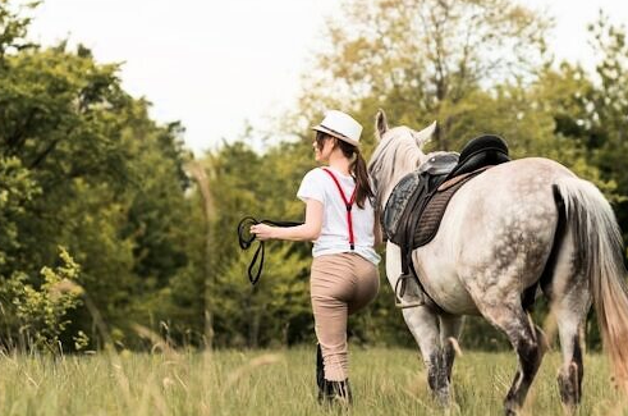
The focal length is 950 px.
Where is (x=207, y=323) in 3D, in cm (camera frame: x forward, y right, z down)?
(379, -42, 46)

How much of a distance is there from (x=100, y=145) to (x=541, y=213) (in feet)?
74.3

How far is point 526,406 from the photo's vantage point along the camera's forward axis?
12.1ft

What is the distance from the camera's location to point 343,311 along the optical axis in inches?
243

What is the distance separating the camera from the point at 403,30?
24.0 metres

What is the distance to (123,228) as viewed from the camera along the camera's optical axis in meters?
42.1

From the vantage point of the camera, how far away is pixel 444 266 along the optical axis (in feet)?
20.5

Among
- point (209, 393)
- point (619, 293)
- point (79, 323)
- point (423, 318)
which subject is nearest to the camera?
point (209, 393)

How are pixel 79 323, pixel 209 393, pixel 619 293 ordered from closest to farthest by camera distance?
pixel 209 393 → pixel 619 293 → pixel 79 323

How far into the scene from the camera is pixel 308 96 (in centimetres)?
2418

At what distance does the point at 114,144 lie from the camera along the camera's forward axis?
90.8ft

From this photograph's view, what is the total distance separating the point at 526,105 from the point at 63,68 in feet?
43.0

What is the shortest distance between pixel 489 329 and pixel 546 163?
64.1ft

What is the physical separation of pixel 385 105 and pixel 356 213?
17682 millimetres

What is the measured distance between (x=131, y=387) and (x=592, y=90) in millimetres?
30157

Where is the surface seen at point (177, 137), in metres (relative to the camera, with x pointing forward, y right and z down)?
(55.38, -7.95, -4.08)

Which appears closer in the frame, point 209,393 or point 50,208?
point 209,393

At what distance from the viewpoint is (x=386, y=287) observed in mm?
23884

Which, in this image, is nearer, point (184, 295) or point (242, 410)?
point (242, 410)

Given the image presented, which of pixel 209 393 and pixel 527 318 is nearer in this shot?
pixel 209 393

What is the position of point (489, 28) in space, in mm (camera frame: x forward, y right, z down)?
(24542, 4510, -4609)

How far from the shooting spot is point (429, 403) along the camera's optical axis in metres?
5.83

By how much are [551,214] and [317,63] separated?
1920cm
